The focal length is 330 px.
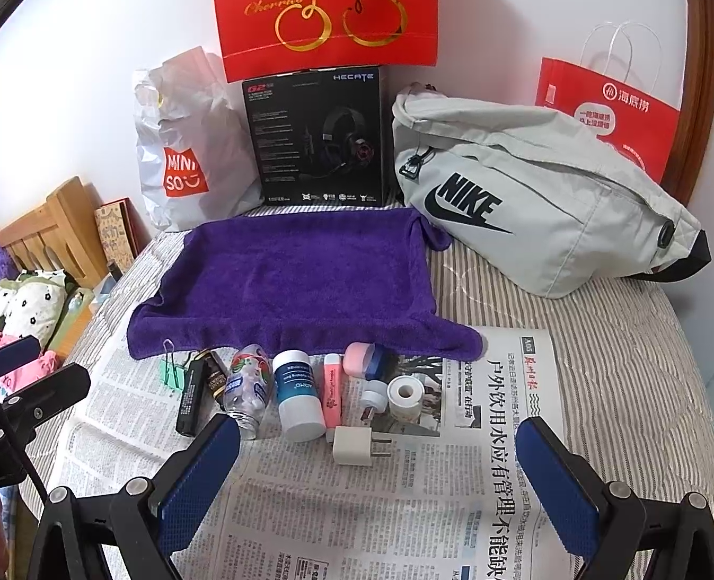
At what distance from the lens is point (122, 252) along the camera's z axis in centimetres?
76.2

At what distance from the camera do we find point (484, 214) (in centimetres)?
35.9

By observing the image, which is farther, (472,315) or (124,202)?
(124,202)

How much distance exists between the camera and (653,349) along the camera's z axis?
273 mm

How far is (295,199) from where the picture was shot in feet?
1.783

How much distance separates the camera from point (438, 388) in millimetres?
277

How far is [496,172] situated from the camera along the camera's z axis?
342 millimetres

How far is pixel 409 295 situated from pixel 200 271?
0.968 ft

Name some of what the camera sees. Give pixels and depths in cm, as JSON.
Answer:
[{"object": "grey Nike bag", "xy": [536, 202], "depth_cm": 30.2}, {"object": "pink-and-blue case", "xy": [363, 361], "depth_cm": 28.8}, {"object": "blue label", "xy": [292, 389], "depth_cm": 25.2}, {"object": "white plug", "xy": [353, 446], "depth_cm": 22.1}, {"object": "pink tube", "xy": [333, 390], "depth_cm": 27.4}, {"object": "tape roll", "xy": [406, 394], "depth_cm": 25.8}]

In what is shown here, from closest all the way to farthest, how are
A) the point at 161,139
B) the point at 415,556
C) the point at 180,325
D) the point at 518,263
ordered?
the point at 415,556
the point at 180,325
the point at 518,263
the point at 161,139

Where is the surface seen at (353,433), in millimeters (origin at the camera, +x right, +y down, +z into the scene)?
(-3, 108, 229)

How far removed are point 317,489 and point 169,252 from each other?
46.3 cm

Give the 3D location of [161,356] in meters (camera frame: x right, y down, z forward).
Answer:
(-0.234, 0.072, 0.333)

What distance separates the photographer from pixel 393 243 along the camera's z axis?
435 millimetres

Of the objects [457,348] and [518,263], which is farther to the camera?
[518,263]

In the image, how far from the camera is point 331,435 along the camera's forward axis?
0.823 ft

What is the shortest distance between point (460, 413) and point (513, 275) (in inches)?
7.55

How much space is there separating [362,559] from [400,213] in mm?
396
